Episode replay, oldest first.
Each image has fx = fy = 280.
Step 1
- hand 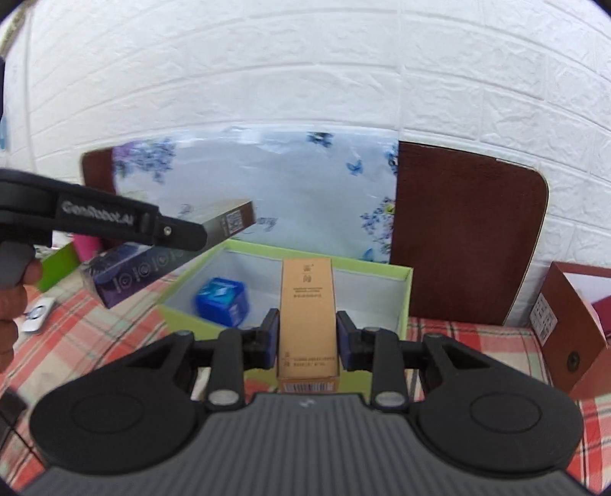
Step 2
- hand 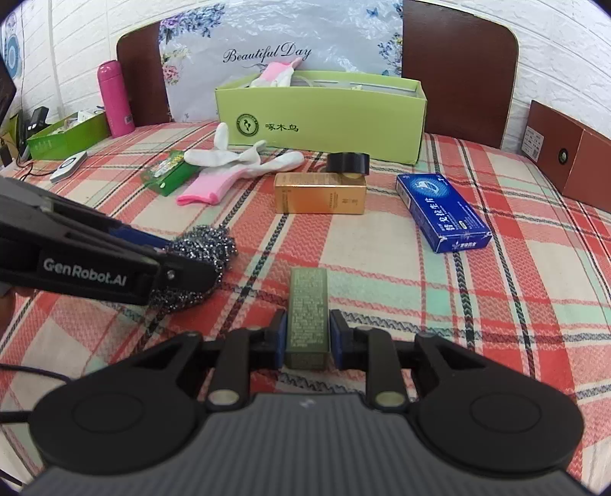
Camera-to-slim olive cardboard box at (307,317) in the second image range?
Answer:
Somewhere near 0.138m.
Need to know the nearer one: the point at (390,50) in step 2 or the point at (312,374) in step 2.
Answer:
Closer: the point at (312,374) in step 2
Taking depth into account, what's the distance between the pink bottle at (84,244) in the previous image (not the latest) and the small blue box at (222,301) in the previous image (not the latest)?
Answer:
My estimate is 0.420m.
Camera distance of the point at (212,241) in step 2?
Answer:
That's 0.188m.
